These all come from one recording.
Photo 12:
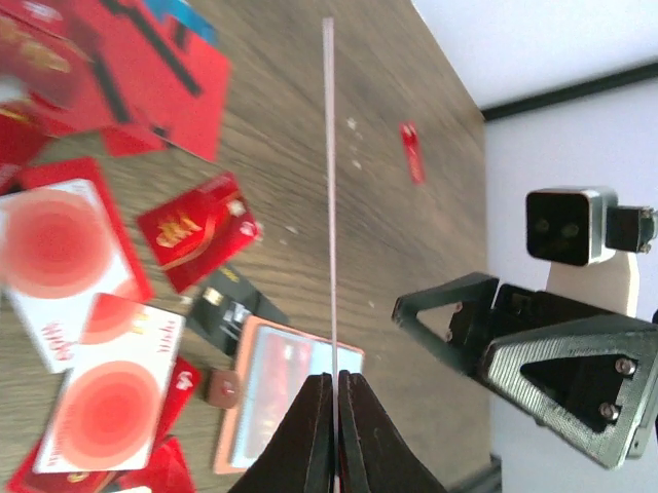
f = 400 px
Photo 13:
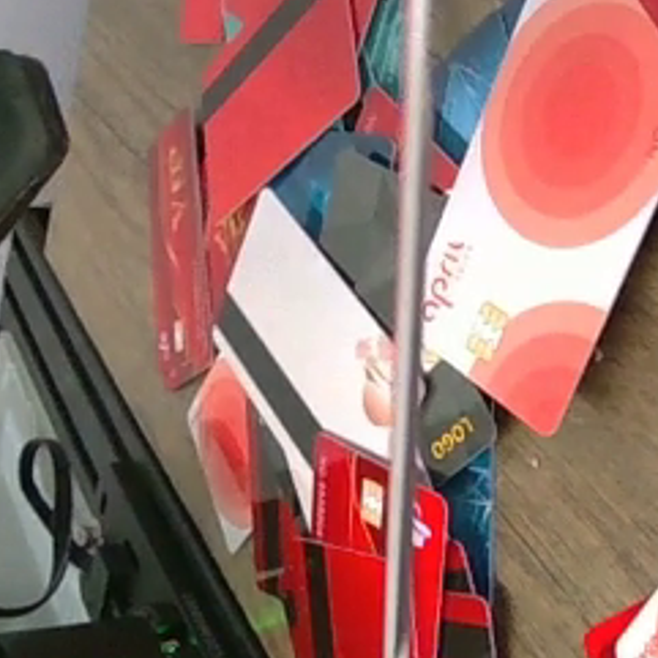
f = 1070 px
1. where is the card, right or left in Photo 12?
left
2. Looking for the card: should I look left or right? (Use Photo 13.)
right
